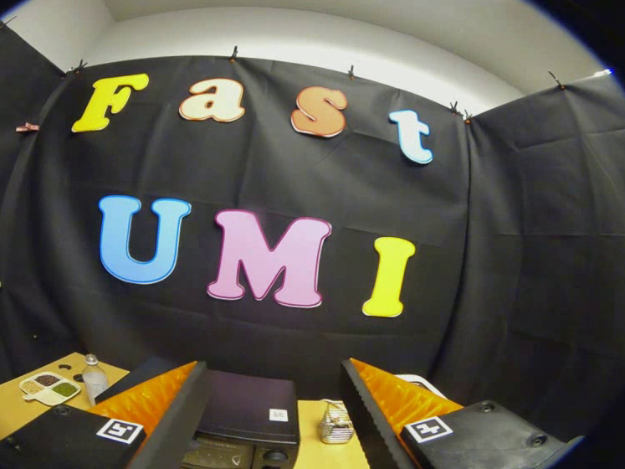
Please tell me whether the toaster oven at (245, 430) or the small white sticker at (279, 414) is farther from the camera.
small white sticker
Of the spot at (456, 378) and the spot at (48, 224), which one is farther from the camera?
spot at (456, 378)
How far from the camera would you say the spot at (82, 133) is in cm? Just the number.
69.9
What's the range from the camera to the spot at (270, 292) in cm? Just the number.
79.9
